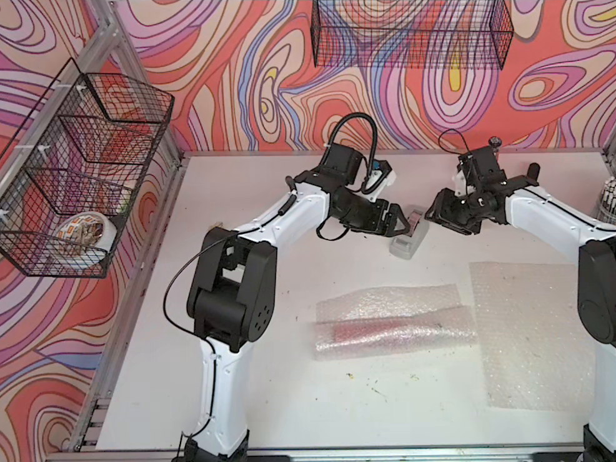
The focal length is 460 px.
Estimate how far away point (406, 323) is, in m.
0.865
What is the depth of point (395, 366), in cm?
86.9
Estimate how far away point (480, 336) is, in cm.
90.6
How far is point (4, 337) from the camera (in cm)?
69.4
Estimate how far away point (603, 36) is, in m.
1.020
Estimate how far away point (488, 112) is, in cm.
117.6
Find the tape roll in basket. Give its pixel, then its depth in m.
(96, 229), 0.727 m
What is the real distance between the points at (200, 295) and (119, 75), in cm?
50.0
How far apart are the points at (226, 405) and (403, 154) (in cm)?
81.1
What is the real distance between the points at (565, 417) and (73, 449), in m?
0.891
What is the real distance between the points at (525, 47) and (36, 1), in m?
0.947
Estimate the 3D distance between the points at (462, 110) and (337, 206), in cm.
55.9
